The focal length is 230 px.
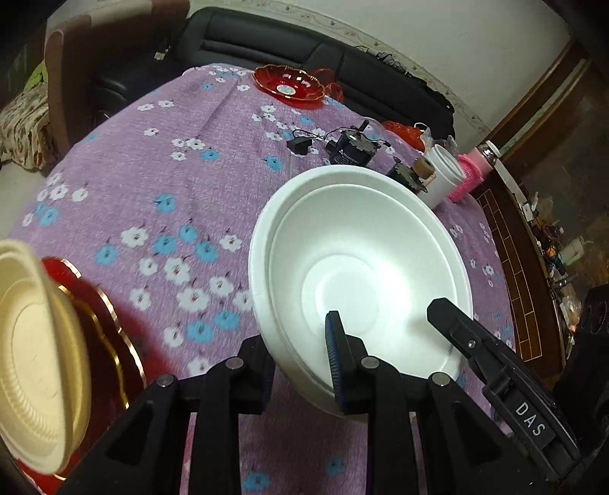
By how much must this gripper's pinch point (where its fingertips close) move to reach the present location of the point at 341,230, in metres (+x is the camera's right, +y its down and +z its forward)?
(0.025, -0.052, 0.026)

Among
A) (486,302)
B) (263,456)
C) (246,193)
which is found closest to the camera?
(263,456)

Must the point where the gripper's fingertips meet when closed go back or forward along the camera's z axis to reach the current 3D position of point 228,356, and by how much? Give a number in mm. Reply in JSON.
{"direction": "forward", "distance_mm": 39}

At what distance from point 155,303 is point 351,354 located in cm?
16.2

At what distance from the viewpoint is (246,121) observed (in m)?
0.320

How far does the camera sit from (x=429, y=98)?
3.423 ft

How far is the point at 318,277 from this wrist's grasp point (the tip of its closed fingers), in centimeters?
3.0

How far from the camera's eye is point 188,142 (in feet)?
0.828

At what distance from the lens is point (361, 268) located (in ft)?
0.548

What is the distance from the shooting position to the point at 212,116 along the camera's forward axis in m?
0.295

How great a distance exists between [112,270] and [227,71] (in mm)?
484

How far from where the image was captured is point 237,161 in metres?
0.271

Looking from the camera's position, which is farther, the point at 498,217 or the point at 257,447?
the point at 498,217

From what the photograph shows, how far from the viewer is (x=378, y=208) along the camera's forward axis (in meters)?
0.158

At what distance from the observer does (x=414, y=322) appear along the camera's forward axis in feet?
0.503

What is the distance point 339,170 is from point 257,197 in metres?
0.140

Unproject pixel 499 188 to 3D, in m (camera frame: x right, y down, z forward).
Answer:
(1.129, -0.393, 0.961)

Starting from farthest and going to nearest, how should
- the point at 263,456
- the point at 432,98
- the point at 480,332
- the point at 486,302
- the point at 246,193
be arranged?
the point at 432,98, the point at 486,302, the point at 246,193, the point at 263,456, the point at 480,332

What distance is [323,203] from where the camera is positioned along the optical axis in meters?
0.139

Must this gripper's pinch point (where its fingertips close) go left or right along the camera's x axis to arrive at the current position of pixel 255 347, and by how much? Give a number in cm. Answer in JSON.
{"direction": "left", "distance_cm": 2.0}

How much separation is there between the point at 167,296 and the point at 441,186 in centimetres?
42.1

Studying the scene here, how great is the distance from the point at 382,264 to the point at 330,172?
8.0cm

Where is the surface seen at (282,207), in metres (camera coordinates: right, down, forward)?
(-0.011, -0.025, 0.116)

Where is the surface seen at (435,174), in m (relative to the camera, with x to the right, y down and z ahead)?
(0.222, -0.139, 0.334)

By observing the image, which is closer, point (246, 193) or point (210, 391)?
point (210, 391)

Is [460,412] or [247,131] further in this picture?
[247,131]

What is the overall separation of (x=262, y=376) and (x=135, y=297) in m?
0.151
